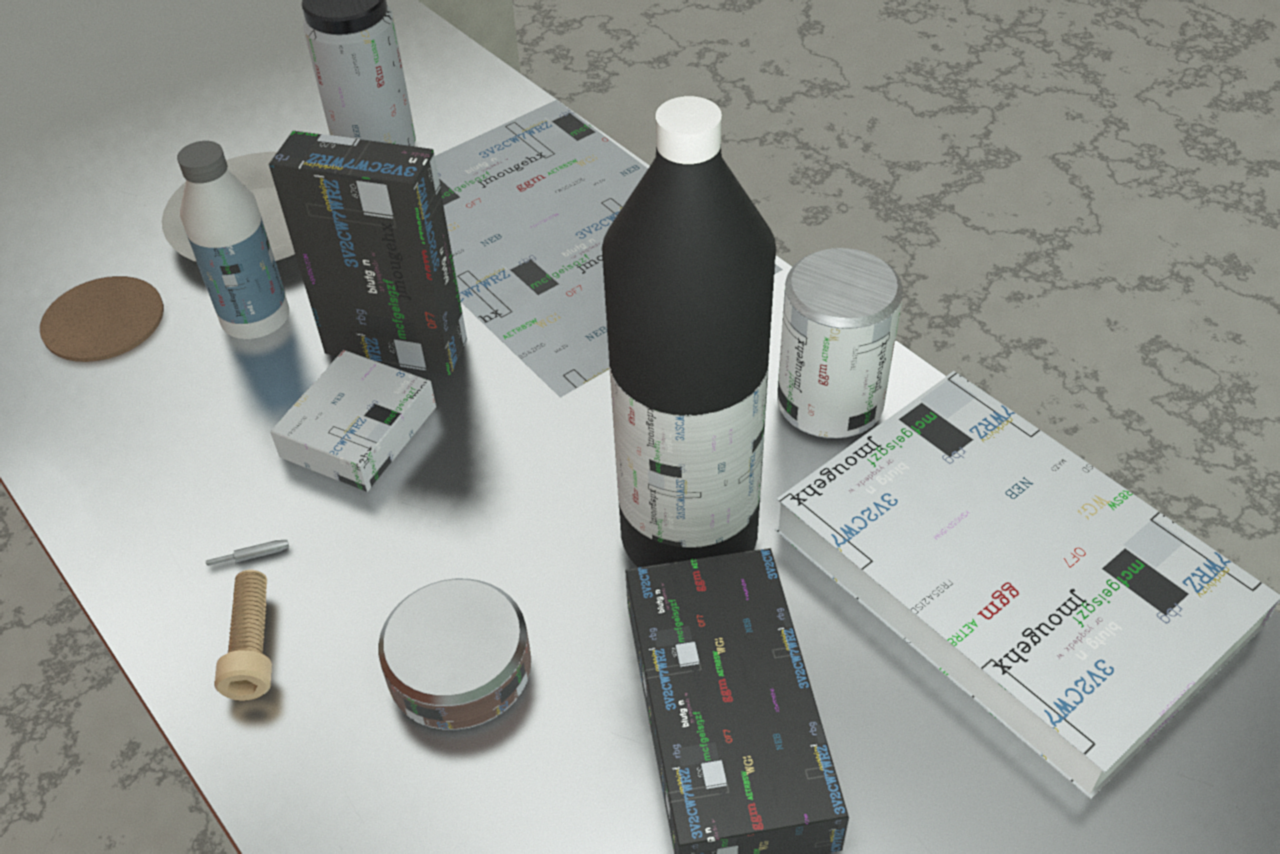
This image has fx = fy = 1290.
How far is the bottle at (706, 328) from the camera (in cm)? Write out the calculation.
Actual span ~ 8.5 cm
Endpoints: (607, 335), (771, 325)
Span in pixels = sqrt((771 - 607)**2 + (335 - 325)**2) = 164 px
Depth = focal length * actual span / span in pixels = 1290 * 8.5 / 164 = 66.9 cm
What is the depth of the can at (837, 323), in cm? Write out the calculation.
Actual span ~ 12.6 cm
Endpoints: (819, 436), (850, 249)
Span in pixels = sqrt((850 - 819)**2 + (436 - 249)**2) = 190 px
Depth = focal length * actual span / span in pixels = 1290 * 12.6 / 190 = 85.5 cm
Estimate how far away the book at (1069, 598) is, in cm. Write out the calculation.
Actual span ~ 24.4 cm
Endpoints: (871, 430), (1189, 700)
Span in pixels = sqrt((1189 - 871)**2 + (700 - 430)**2) = 417 px
Depth = focal length * actual span / span in pixels = 1290 * 24.4 / 417 = 75.5 cm
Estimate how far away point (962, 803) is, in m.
0.695
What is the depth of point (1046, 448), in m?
0.819
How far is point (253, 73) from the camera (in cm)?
119.0
